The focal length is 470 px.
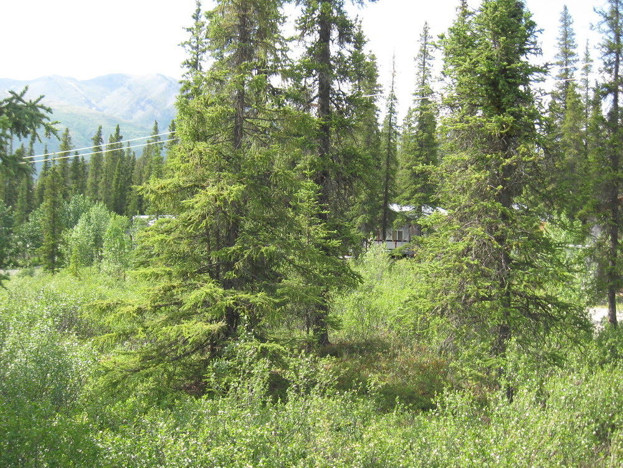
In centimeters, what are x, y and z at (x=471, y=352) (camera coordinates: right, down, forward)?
(338, 250, 986)

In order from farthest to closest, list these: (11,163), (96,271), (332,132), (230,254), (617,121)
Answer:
(96,271)
(617,121)
(332,132)
(230,254)
(11,163)

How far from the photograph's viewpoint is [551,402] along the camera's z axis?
711 centimetres

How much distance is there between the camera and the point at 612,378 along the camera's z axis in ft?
29.7

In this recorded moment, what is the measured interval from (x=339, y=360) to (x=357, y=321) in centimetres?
246

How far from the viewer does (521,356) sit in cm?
861

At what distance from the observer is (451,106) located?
11188mm

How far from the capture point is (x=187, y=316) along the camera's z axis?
9.30 metres

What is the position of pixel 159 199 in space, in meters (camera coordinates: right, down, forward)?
(-3.02, -0.68, 9.31)

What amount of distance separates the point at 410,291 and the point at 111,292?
39.7 feet

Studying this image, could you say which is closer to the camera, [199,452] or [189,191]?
[199,452]

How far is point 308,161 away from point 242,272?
16.1 ft

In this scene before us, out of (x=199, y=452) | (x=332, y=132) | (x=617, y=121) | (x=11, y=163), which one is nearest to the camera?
(x=199, y=452)

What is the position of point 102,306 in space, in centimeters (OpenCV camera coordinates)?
(-397, 137, 888)

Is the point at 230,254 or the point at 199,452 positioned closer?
the point at 199,452

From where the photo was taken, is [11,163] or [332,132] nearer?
[11,163]

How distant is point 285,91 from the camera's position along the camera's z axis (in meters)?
11.9

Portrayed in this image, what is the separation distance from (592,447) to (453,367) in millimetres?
5102

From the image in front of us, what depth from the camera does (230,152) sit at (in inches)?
378

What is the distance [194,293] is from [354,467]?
4539 millimetres

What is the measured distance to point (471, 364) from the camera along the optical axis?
33.0ft

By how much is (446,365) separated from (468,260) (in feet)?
13.8

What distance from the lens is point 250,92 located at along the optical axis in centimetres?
1015
